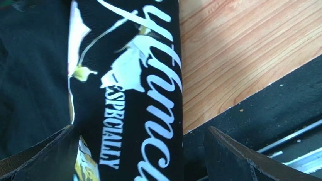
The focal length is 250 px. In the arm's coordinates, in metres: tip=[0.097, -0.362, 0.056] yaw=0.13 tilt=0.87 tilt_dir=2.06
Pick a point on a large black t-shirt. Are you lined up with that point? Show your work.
Large black t-shirt: at (138, 70)
Going straight down, the gripper lands at: (141, 133)
Error right in the picture ≈ 0.001 m
Error up in the picture ≈ 0.037 m
Picture right, in the arm's axes = (cos(yaw), sin(yaw)) = (cos(0.13), sin(0.13)) = (0.992, 0.130)
Picture up, in the arm's axes = (-sin(yaw), cos(yaw)) = (-0.130, 0.992)
Move = error right × picture right + error up × picture up = 0.001 × (0.992, 0.130) + 0.037 × (-0.130, 0.992) = (-0.004, 0.037) m
New position = tip + move = (0.097, -0.362) + (-0.004, 0.037) = (0.093, -0.325) m
Length of the move = √((-0.004)² + 0.037²) = 0.037 m
Lined up (within 0.02 m)? 0.037 ≥ 0.02, so no
